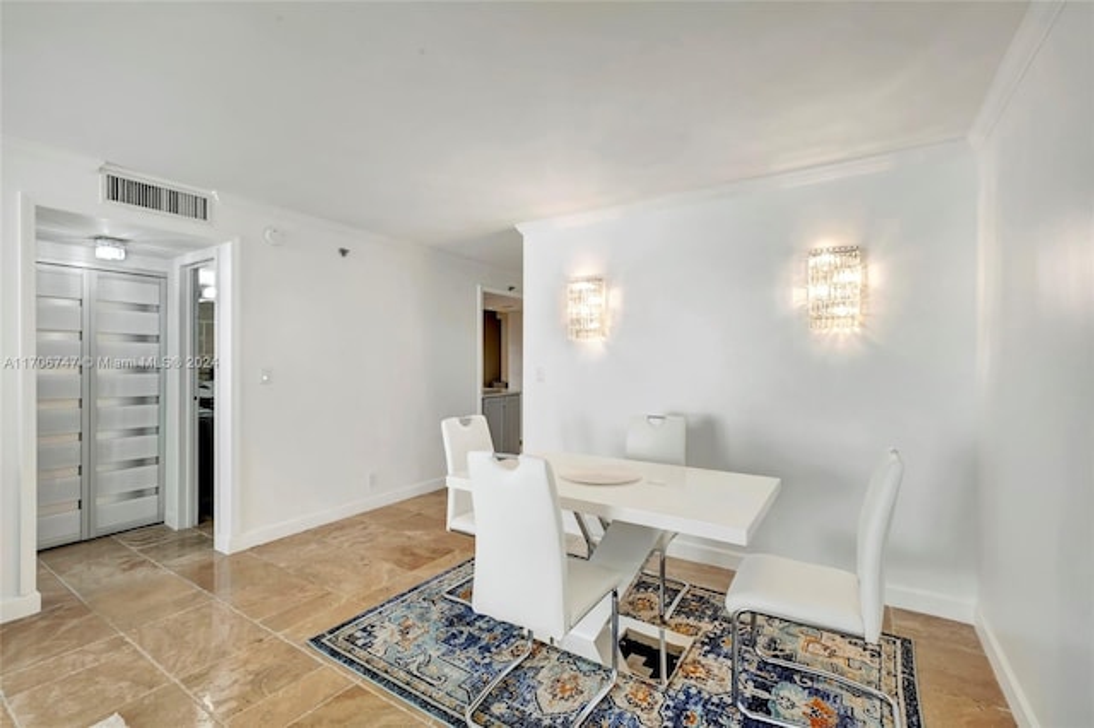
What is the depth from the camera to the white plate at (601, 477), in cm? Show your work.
Opposite edges: (563, 478), (640, 478)
Actual span across the view ≈ 37.0 cm
Span in the image = 640 - 563 = 77 px
Focal length ≈ 510 px
Depth = focal length × actual span / span in the image = 510 × 37.0 / 77 = 245.1 cm
